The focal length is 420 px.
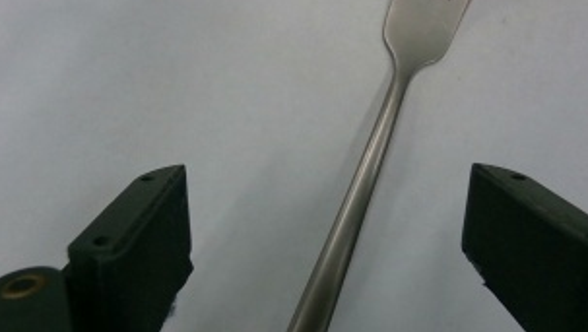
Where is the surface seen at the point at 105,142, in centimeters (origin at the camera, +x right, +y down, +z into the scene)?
(-6.1, -0.8, 13.7)

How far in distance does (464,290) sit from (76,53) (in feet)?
0.49

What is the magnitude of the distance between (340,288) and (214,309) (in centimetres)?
4.0

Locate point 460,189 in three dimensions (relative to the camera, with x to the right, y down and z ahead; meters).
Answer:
(0.054, 0.008, 0.137)

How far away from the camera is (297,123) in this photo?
0.454ft

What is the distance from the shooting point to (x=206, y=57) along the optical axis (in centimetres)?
14.0

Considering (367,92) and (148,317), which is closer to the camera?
(148,317)

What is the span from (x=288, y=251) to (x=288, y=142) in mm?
35

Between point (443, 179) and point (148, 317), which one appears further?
point (443, 179)

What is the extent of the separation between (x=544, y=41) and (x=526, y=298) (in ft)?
0.33

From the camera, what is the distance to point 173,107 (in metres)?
0.14

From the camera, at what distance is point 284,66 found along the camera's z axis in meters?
0.14

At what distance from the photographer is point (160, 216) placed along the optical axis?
0.259ft

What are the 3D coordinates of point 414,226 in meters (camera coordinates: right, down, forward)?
(0.039, 0.019, 0.135)

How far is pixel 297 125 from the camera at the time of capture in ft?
0.45

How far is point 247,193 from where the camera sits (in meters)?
0.14

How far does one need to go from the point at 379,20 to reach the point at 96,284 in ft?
0.39

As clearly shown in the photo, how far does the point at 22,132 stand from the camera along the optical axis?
0.14 meters

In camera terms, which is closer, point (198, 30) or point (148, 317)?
point (148, 317)

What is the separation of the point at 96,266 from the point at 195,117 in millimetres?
82

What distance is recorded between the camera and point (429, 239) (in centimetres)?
13.5
